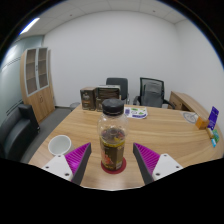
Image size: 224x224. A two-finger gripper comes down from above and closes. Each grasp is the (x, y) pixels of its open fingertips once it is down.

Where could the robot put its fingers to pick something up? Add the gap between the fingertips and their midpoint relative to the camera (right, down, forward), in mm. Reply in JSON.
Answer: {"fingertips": [[94, 118], [131, 119]], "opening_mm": 72, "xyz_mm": [1, 14, 164]}

